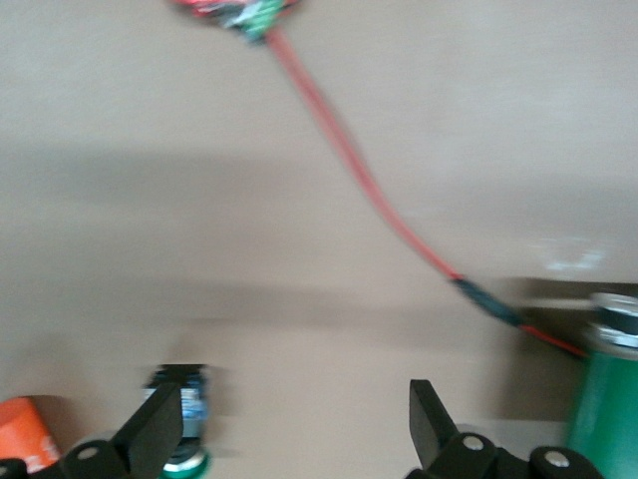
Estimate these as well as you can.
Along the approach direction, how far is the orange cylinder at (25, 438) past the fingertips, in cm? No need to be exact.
9
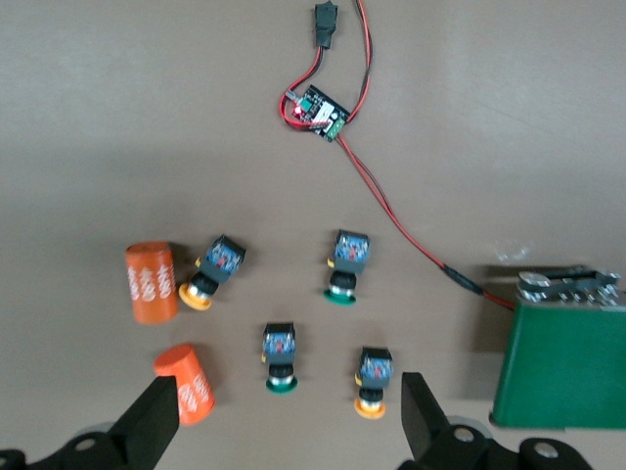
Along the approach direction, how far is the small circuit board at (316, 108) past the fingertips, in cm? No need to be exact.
23
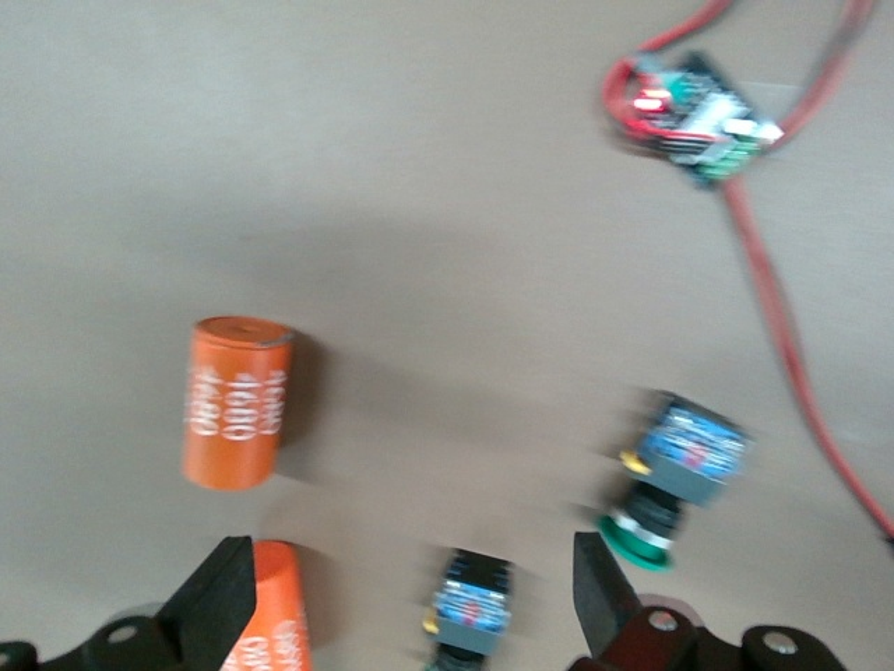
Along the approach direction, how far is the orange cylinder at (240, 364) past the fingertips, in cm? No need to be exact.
10
